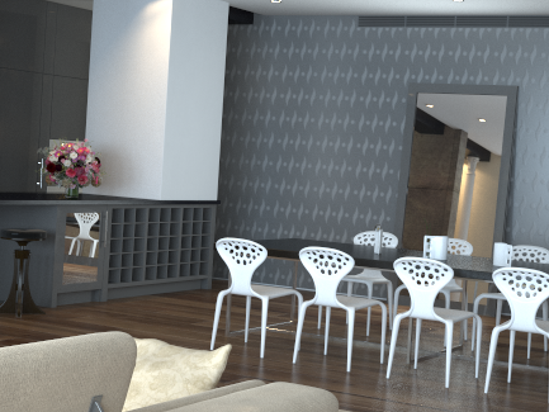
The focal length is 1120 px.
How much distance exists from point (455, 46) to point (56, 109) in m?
4.64

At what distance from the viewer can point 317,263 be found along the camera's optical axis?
7.77m

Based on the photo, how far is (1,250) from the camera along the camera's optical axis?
10319 millimetres

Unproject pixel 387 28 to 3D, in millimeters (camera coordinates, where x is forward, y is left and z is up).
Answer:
(11785, -1189, 1873)

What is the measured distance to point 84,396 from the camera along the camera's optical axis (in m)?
2.83

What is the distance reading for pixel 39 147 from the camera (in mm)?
12867

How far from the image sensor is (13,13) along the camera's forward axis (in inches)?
488

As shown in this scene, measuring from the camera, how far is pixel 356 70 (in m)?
12.0

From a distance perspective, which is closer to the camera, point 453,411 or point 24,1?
point 453,411

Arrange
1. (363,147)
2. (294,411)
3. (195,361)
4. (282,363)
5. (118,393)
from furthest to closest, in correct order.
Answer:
(363,147)
(282,363)
(195,361)
(294,411)
(118,393)

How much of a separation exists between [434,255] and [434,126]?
3261 mm

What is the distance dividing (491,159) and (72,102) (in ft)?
16.5

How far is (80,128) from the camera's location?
527 inches

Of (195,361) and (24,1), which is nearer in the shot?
(195,361)

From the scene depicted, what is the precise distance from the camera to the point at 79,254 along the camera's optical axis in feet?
33.6

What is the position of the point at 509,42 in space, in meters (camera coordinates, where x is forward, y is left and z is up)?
(11.05, -2.34, 1.64)

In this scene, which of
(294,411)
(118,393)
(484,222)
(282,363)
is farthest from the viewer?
(484,222)

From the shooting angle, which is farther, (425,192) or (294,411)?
(425,192)

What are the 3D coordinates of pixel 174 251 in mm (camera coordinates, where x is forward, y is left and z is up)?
(11487, 994, -457)

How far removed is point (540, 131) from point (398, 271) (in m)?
4.07

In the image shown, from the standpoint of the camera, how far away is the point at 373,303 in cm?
790

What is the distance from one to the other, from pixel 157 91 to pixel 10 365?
8.64m

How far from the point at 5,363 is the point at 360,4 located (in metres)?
8.97
